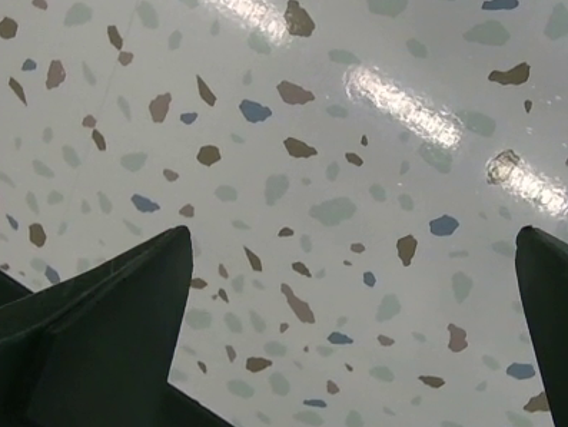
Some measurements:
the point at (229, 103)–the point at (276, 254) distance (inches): 3.7
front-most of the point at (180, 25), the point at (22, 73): point at (180, 25)
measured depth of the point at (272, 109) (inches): 12.2
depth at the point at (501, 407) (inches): 13.1
